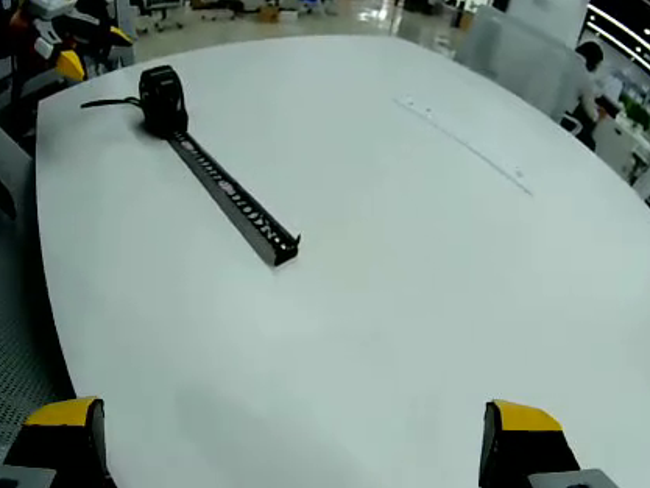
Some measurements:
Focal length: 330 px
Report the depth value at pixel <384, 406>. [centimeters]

20.7 cm

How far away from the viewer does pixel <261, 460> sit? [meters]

0.170 m

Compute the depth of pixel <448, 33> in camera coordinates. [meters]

3.832 m

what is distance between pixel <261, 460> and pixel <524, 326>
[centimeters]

25.2 cm

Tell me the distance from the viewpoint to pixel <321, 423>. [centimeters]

19.3 cm

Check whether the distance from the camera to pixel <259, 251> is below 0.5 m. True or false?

true

